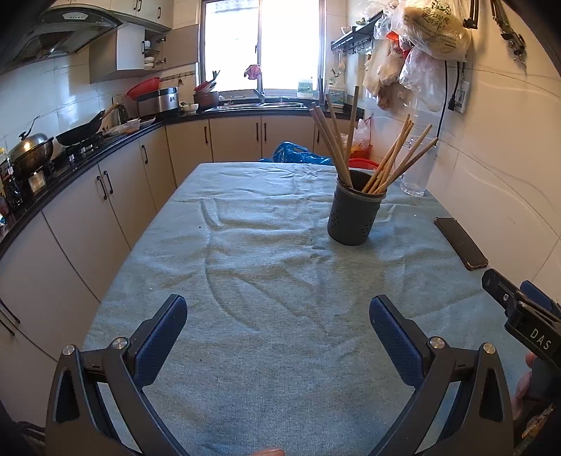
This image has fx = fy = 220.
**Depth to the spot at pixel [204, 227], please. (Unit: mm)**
366

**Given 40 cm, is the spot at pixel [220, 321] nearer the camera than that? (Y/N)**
Y

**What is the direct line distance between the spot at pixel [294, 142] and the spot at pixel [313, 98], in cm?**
67.1

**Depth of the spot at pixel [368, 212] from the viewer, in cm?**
29.8

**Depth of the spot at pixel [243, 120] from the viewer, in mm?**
1308

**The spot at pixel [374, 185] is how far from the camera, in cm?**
31.5

